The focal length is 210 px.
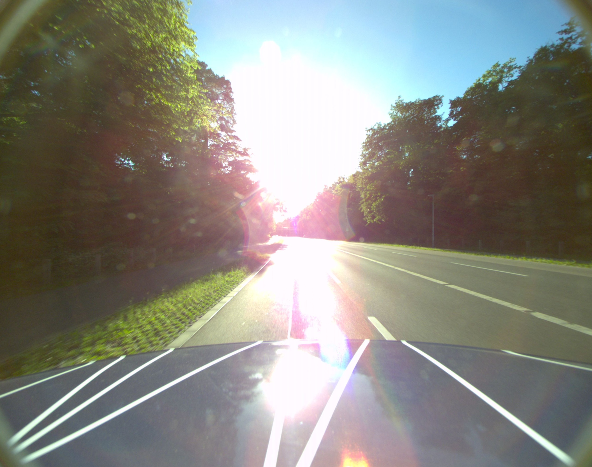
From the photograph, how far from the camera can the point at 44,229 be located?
6.54m

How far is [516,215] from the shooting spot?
45.8 feet

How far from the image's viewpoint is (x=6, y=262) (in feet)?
20.7

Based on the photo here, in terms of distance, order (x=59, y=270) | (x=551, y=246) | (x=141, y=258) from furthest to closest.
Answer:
(x=551, y=246) → (x=141, y=258) → (x=59, y=270)

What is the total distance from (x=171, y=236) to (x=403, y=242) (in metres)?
28.8

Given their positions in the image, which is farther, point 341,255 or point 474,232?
point 474,232

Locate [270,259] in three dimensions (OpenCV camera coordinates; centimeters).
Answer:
(-187, 168, 1459)

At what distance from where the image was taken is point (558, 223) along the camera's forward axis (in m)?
13.2

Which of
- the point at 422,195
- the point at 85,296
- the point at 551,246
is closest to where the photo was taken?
the point at 85,296

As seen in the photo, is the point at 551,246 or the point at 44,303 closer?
the point at 44,303

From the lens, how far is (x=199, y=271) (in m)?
9.94

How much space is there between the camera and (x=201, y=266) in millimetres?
11570

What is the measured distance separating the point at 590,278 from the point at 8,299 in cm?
1654

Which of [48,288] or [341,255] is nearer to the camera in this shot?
[48,288]

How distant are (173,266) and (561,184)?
31.3m

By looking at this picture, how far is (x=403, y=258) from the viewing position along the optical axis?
12.4m

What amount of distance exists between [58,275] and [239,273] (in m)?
6.12

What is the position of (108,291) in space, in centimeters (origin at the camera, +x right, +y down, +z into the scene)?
(-586, 172, 646)

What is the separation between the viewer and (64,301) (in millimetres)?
5464

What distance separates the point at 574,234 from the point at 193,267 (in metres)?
21.5

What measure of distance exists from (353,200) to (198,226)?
133ft

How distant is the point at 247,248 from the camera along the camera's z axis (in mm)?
26150

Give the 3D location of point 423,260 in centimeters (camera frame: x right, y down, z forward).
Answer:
(691, 137, 1139)
